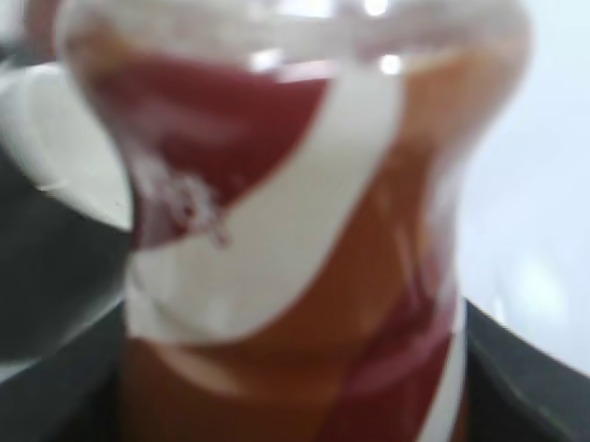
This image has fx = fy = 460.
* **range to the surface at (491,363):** 7.4cm
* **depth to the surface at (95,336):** 8.3cm
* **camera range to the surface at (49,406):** 6.5cm
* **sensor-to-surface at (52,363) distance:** 7.5cm
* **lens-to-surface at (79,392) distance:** 6.8cm
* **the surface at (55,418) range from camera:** 6.3cm
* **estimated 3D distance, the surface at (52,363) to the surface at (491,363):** 7.0cm
